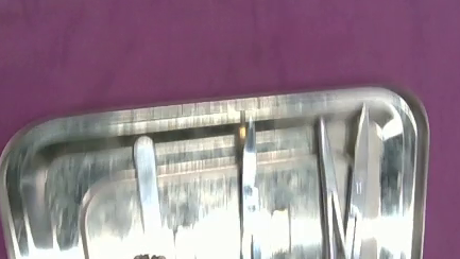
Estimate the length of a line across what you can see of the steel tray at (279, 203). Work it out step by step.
Actual span ≈ 25.5 cm
Opposite edges: (7, 246), (423, 211)
Apparent span = √((423 − 7)² + (246 − 211)²) = 417 px
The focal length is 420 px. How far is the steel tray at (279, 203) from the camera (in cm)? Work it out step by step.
Distance = focal length × actual span / apparent span = 420 × 25.5 / 417 = 25.7 cm
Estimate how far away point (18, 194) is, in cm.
21.3
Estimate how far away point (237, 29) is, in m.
0.221
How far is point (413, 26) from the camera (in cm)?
24.2
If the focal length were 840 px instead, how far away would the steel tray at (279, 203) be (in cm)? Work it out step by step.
Distance = focal length × actual span / apparent span = 840 × 25.5 / 417 = 51.4 cm
